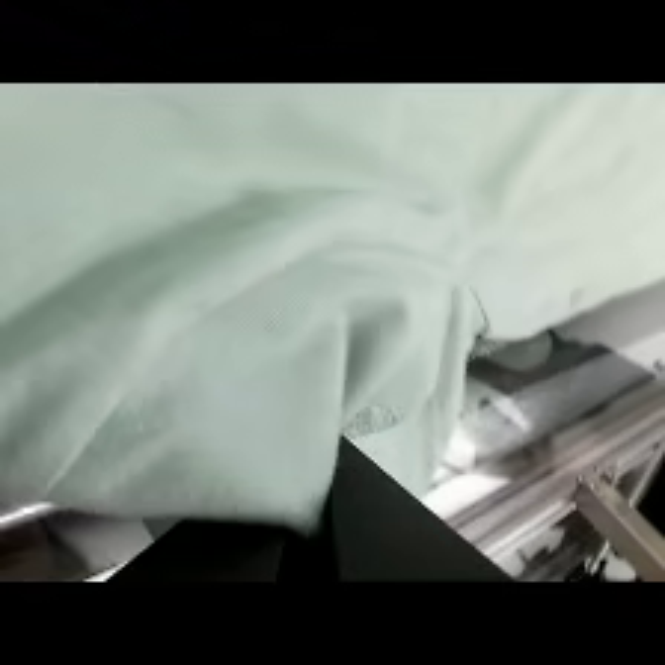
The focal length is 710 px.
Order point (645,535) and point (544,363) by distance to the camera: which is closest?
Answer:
point (544,363)
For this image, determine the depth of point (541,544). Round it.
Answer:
48 cm
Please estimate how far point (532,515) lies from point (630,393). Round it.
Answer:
13 cm
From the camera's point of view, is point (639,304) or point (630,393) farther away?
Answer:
point (630,393)
